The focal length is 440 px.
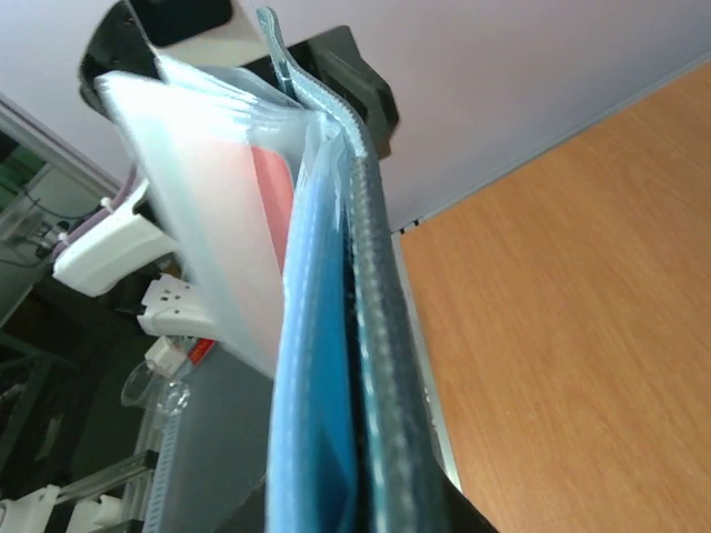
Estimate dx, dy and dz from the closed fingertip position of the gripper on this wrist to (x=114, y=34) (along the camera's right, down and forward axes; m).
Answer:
(-0.133, -0.161, 0.146)

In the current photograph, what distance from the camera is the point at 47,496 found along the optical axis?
858 millimetres

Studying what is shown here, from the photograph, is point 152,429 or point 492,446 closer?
point 492,446

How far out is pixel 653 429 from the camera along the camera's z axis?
0.394 meters

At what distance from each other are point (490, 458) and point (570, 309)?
0.192 meters

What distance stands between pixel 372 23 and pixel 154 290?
44.3 cm

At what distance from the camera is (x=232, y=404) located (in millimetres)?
752

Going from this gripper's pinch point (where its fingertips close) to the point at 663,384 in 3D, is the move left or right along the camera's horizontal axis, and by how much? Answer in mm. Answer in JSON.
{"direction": "right", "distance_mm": 293}

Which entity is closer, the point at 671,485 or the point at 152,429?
the point at 671,485

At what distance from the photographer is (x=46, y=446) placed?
2909mm

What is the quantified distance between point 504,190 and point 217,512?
64.7 cm

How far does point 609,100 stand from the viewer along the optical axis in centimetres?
68.7

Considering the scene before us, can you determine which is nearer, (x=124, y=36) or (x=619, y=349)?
(x=124, y=36)

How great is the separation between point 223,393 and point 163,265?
331 mm

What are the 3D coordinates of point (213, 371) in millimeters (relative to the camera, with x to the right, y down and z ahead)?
(-267, 209, 842)

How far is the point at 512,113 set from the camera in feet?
2.263

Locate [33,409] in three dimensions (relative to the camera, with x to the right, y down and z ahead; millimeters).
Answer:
(-2230, 1022, 3025)

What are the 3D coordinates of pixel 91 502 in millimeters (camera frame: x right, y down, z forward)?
(-486, 446, 804)

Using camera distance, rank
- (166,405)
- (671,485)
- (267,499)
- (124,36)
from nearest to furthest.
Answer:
(267,499) < (124,36) < (671,485) < (166,405)

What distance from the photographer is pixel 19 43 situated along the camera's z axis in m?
0.559

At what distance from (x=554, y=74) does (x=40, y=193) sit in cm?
90.2

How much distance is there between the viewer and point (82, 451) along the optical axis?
102.09 inches

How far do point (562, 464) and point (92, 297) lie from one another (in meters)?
0.512

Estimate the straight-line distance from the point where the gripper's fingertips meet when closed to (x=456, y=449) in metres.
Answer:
0.447

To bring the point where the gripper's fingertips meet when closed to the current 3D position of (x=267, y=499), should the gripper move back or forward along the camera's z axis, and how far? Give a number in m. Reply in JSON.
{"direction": "back", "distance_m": 0.041}

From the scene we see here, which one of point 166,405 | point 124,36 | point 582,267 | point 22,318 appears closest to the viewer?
point 124,36

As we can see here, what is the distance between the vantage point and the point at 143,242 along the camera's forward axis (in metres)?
0.388
